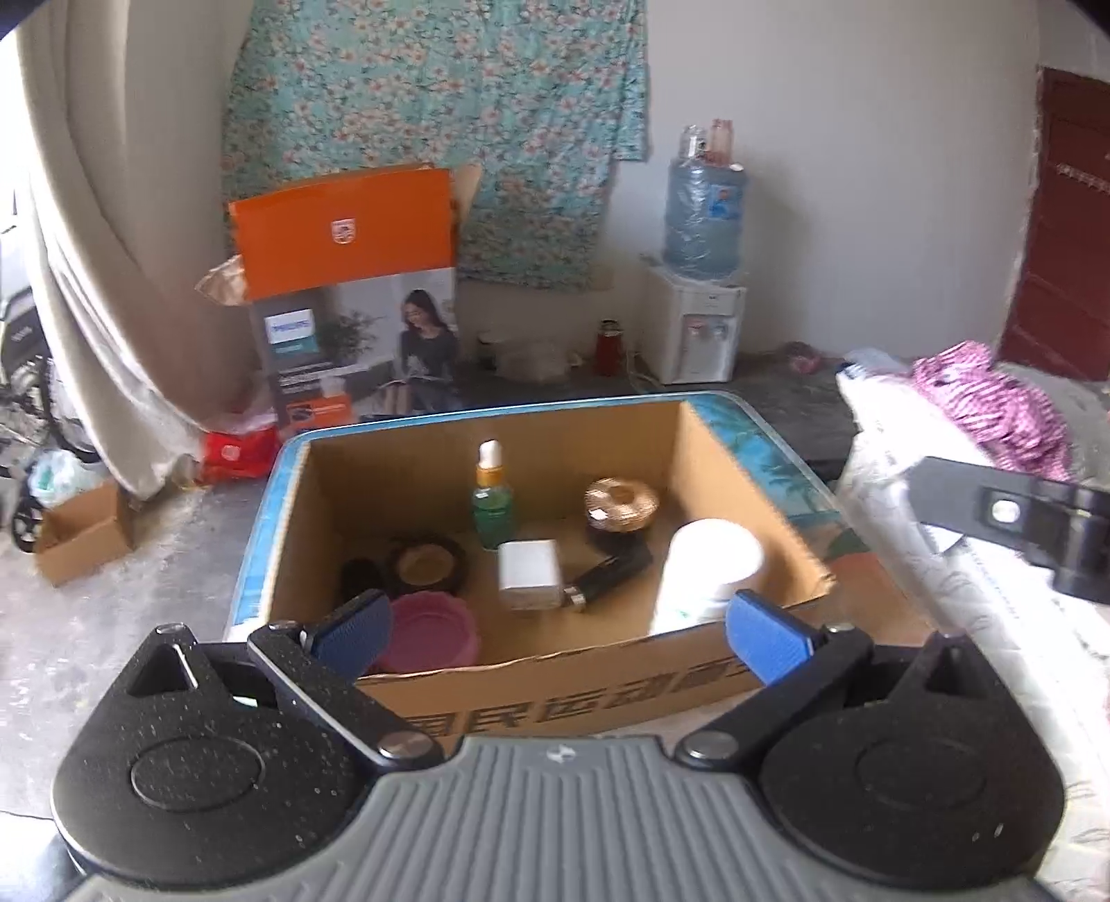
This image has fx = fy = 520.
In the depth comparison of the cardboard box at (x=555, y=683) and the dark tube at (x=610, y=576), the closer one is the cardboard box.
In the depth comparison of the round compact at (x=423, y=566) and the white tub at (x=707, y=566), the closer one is the white tub.
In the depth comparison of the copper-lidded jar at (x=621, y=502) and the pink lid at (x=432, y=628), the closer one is the pink lid.
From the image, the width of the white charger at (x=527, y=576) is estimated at 4.8 centimeters.
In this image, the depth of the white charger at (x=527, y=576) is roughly 38.9 centimeters.
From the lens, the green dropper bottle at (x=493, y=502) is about 41.6 centimeters away.
